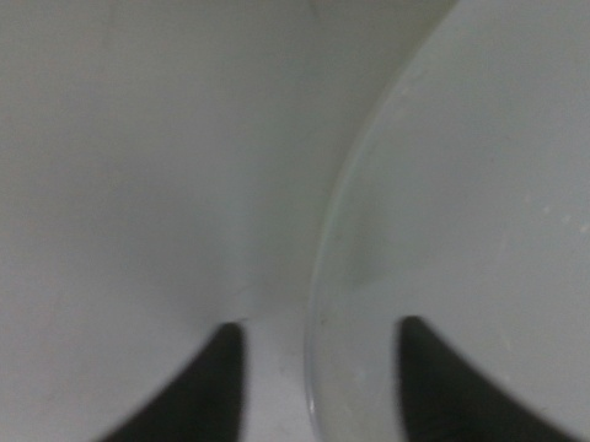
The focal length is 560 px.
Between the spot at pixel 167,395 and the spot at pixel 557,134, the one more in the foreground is the spot at pixel 167,395.
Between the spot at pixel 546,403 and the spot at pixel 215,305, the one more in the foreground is the spot at pixel 215,305.
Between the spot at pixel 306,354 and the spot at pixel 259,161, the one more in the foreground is the spot at pixel 259,161.
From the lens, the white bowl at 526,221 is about 13.8 cm away.
